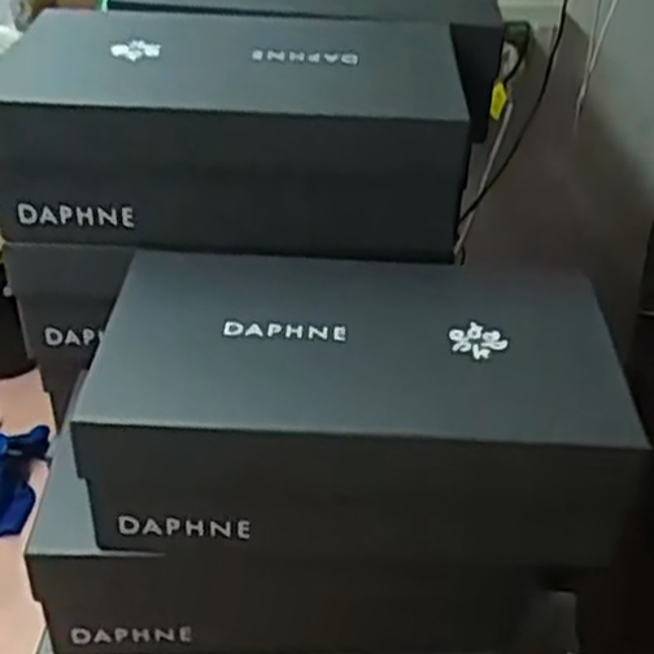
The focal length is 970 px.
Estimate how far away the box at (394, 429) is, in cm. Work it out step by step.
Opposite edges: (69, 418), (650, 444)
True size ~ 35.2 cm
Size in the image = sqrt((650 - 69)**2 + (444 - 418)**2) = 582 px
Distance from the camera = focal length * true size / size in the image = 970 * 35.2 / 582 = 58.7 cm
